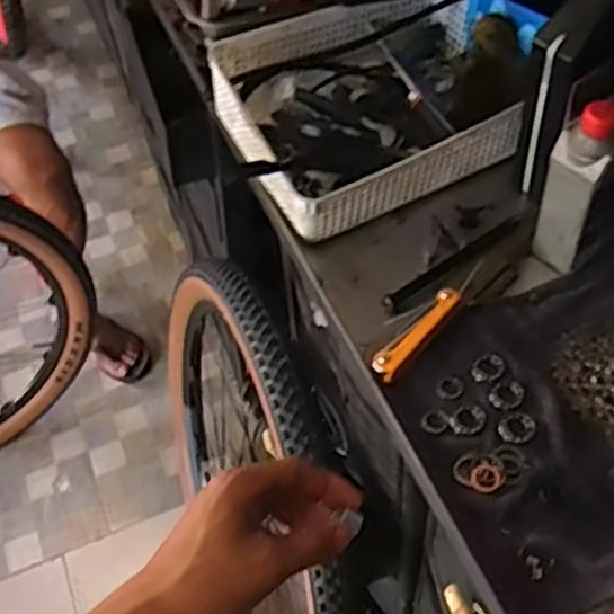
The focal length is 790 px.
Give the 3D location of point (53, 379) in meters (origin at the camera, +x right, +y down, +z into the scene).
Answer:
(-0.501, 0.143, 1.575)

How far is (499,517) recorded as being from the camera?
2.000 feet

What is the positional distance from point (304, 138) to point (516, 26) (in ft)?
0.921

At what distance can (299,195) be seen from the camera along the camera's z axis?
0.756 meters

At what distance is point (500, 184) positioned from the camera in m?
0.846

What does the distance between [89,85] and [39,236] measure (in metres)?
1.131

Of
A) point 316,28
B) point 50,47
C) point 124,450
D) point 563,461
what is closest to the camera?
point 563,461

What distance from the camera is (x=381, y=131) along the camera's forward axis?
890 millimetres

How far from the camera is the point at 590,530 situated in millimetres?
600

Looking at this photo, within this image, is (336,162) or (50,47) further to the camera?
(50,47)

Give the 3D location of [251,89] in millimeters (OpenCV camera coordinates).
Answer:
(-62, -244, 897)

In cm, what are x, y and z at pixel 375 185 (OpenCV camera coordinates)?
(6.8, -12.0, 78.2)

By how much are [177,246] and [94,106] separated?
69.5 centimetres

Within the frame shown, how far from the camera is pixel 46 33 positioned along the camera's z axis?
97.30 inches

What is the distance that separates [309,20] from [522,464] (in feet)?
1.812

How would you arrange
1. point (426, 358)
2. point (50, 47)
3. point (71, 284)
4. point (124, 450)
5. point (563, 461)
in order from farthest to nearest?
point (50, 47), point (124, 450), point (71, 284), point (426, 358), point (563, 461)

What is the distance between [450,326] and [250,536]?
361mm

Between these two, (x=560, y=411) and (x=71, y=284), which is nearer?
(x=560, y=411)

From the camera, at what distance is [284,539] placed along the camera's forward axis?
445 millimetres

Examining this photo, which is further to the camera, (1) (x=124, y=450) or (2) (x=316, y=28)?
(1) (x=124, y=450)

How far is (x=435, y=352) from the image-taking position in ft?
2.371

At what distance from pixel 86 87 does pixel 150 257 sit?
2.245ft

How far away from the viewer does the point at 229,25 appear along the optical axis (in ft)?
2.972
